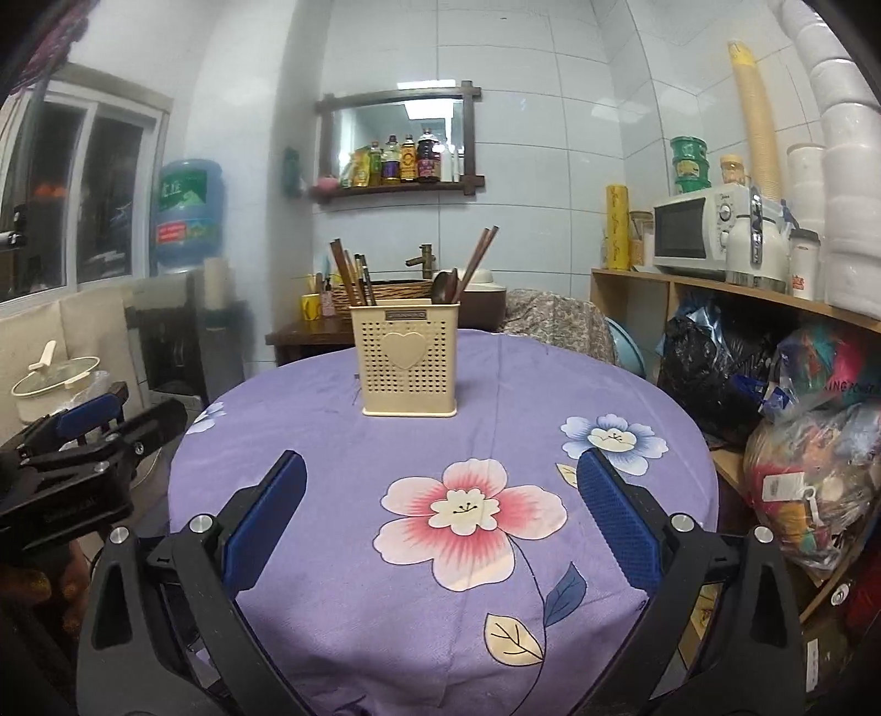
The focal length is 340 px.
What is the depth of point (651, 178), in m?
1.05
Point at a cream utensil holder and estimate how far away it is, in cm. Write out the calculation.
Location: (405, 339)
Edges: (404, 299), (404, 416)
Span in the image = 416 - 299 = 117 px
Actual span ~ 16.0 cm
Distance from the camera = focal length * actual span / span in the image = 340 * 16.0 / 117 = 46.5 cm
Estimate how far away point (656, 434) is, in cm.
37.1
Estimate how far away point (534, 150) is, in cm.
128.3
